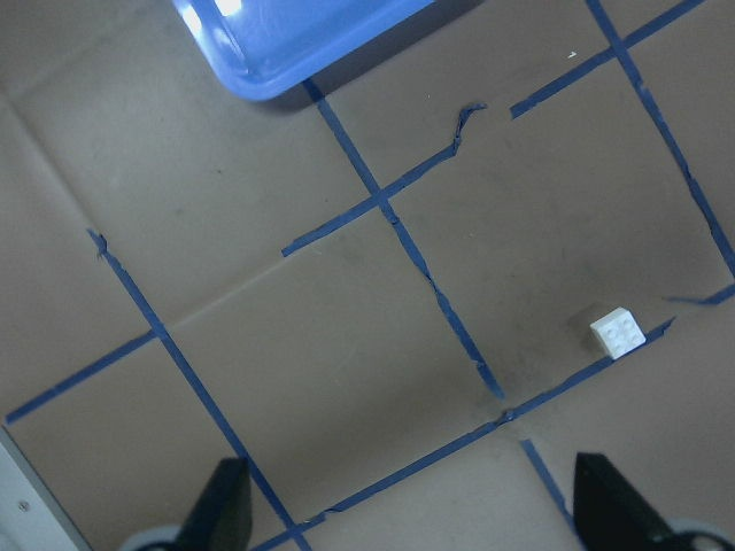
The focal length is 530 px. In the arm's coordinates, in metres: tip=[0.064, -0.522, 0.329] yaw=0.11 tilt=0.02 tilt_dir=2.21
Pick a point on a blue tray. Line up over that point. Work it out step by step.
Blue tray: pixel (261, 46)
Spot straight below the gripper: (388, 305)
Gap right in the image ≈ -0.104 m
Gap up in the image ≈ 0.230 m
Image right, in the arm's axes = (cos(yaw), sin(yaw)) = (cos(0.11), sin(0.11)) = (0.994, 0.110)
Image up, in the arm's axes = (-sin(yaw), cos(yaw)) = (-0.110, 0.994)
Move = gap right × image right + gap up × image up = -0.104 × (0.994, 0.110) + 0.230 × (-0.110, 0.994) = (-0.129, 0.217) m
Target = tip + move = (0.064, -0.522) + (-0.129, 0.217) = (-0.065, -0.305) m
Length of the move = √((-0.129)² + 0.217²) = 0.252 m
Lined up before the move (within 0.02 m)? 0.252 ≥ 0.02, so no
